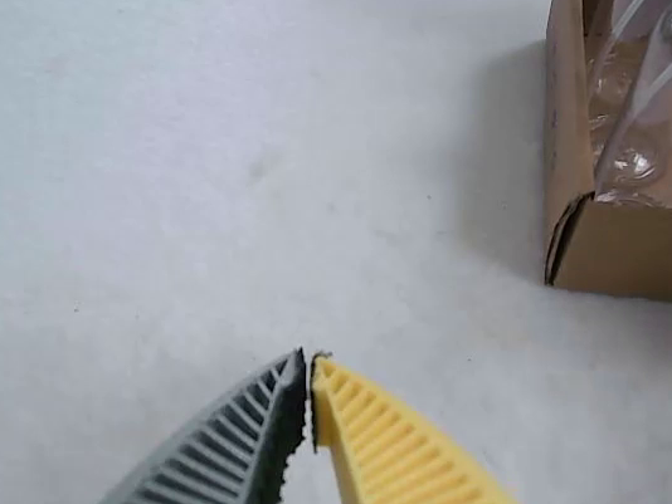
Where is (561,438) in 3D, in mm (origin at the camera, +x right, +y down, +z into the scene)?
(70, 58, 173)

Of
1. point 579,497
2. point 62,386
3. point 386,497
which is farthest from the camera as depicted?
point 62,386

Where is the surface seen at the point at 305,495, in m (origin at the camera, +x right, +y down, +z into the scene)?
(-0.010, 0.076, 0.175)

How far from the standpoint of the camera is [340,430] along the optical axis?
4.15 inches

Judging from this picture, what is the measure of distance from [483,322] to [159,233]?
14.2 cm

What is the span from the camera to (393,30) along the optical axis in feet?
1.02

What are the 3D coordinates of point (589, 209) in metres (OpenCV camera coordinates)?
(0.076, -0.013, 0.171)

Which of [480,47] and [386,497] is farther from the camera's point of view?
[480,47]

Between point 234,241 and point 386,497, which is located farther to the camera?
point 234,241

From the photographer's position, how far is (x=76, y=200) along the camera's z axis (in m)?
0.27

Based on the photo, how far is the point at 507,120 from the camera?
0.849ft

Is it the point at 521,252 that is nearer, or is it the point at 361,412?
the point at 361,412

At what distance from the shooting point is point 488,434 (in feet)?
0.58

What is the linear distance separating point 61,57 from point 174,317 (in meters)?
0.21

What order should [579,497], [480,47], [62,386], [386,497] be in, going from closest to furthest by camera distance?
[386,497] → [579,497] → [62,386] → [480,47]

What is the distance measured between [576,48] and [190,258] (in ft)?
0.56

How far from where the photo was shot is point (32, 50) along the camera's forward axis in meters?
0.35

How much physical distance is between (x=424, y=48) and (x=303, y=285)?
15.3 cm

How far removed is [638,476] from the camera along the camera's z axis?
0.537 ft

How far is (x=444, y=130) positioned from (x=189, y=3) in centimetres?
19.7

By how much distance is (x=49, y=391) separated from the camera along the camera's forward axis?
210 mm

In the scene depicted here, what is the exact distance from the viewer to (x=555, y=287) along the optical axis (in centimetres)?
20.4

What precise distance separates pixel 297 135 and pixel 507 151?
0.10 meters
